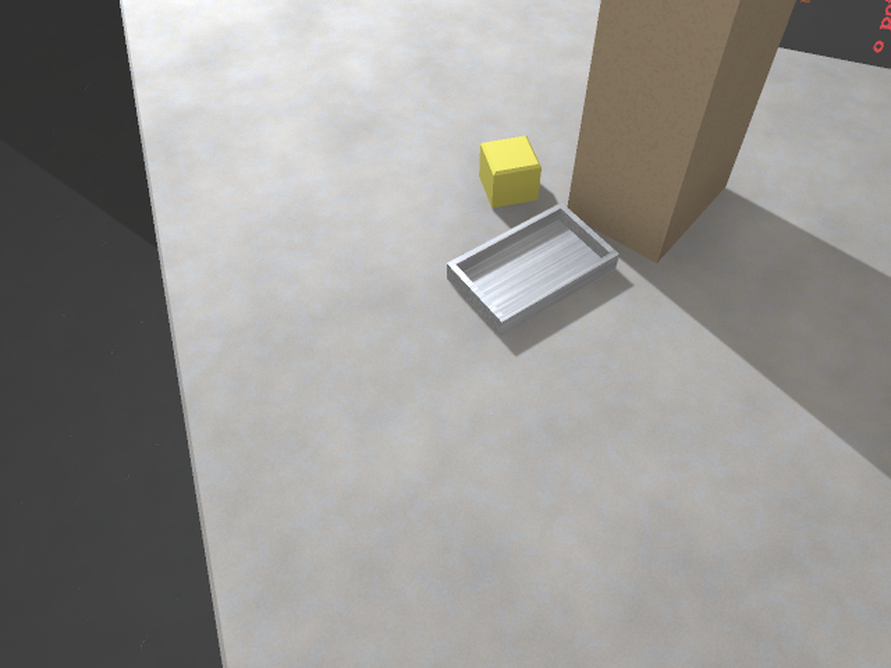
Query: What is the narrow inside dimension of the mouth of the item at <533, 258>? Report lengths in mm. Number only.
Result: 37
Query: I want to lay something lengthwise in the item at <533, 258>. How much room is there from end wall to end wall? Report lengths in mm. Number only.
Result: 65
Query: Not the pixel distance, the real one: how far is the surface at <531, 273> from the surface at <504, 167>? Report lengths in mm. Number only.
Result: 56
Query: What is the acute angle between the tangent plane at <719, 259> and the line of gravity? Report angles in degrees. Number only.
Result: 90
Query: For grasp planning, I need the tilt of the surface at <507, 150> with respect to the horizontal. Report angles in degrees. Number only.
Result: 0
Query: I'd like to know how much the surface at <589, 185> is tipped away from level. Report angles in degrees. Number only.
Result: 90
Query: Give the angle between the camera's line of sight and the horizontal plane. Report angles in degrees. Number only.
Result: 54
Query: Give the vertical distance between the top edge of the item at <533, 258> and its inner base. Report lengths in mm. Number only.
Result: 8
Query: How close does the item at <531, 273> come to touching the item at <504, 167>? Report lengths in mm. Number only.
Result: 16
